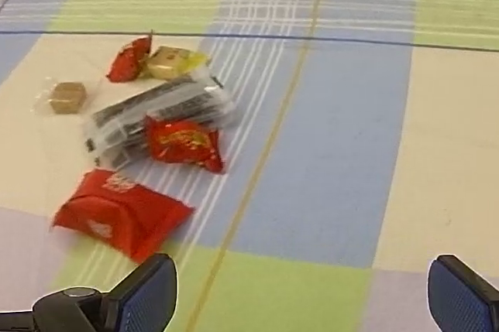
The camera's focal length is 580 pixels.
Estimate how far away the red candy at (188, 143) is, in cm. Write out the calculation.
True size ≈ 4.2 cm
Endpoints: (143, 135), (220, 150)
Size in pixels = √((220 - 143)² + (150 - 135)²) = 78 px
Depth = focal length × true size / size in pixels = 580 × 4.2 / 78 = 31.2 cm
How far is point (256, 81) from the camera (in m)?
0.37
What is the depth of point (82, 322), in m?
0.08
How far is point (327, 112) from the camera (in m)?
0.34
